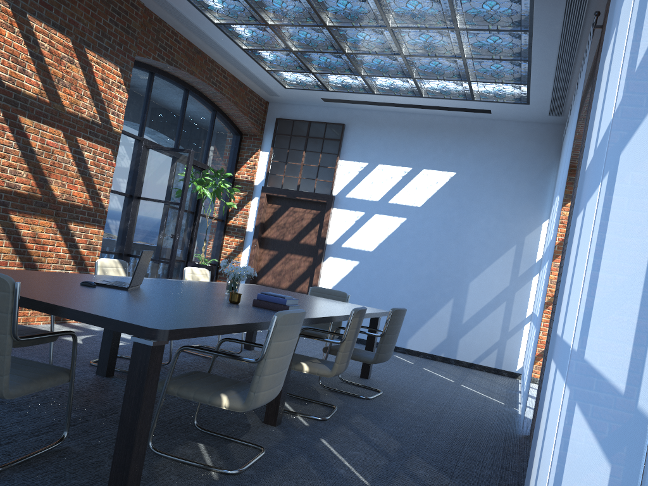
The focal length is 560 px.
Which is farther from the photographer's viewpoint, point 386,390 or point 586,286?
point 386,390

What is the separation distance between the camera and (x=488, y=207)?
897 centimetres

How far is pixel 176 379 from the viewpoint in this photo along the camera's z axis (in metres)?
3.26

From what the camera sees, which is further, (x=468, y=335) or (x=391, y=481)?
(x=468, y=335)

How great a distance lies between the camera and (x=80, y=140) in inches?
250

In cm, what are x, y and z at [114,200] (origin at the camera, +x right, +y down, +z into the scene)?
(-288, -88, 770)

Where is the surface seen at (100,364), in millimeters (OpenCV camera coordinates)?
(-1824, 811, 4571)

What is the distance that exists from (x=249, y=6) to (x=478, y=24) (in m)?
2.60

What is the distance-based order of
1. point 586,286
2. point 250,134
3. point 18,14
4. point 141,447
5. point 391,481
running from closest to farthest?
1. point 586,286
2. point 141,447
3. point 391,481
4. point 18,14
5. point 250,134

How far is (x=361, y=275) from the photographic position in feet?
31.5

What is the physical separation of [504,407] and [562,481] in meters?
4.87

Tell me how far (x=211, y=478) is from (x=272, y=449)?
666 mm

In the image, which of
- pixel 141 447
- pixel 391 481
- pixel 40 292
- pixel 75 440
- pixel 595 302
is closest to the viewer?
pixel 595 302

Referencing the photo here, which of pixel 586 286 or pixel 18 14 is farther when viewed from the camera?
pixel 18 14

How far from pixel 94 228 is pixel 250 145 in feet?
14.0

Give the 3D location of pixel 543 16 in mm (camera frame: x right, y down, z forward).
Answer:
(2158, -2453, 5519)

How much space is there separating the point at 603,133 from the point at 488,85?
5770mm

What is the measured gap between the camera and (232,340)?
141 inches

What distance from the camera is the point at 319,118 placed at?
10.0 metres

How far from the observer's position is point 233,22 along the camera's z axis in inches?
278

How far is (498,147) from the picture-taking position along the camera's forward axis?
29.4 feet

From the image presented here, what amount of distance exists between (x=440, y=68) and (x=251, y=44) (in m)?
2.58

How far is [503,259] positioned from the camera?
885cm
